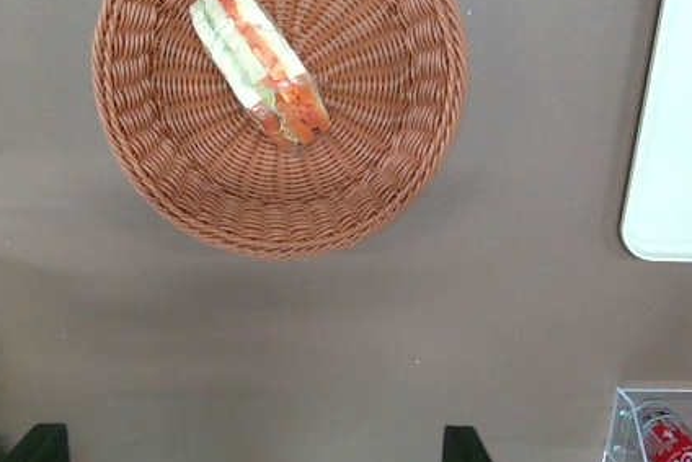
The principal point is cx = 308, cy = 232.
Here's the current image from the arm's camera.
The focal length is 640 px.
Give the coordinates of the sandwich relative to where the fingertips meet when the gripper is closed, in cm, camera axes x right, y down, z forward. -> (-2.4, -17.0, 27.2)
